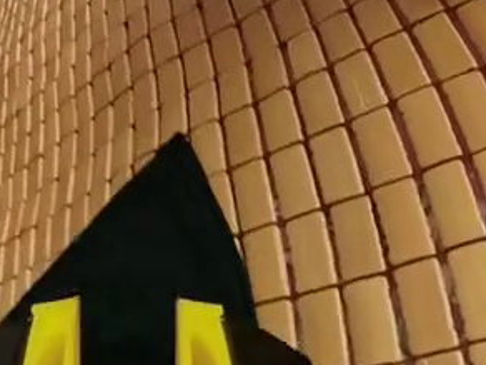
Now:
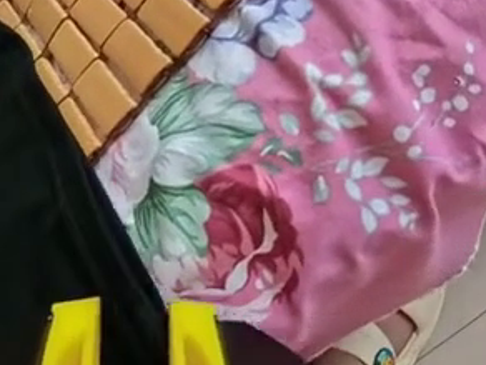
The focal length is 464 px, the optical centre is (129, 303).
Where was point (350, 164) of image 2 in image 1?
out of view
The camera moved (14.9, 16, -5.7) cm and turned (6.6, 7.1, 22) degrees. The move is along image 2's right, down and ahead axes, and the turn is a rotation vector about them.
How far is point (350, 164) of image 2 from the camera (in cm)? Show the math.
Same point in image 1: out of view, so can't triangulate
Depth by eye ≈ 13.5 cm
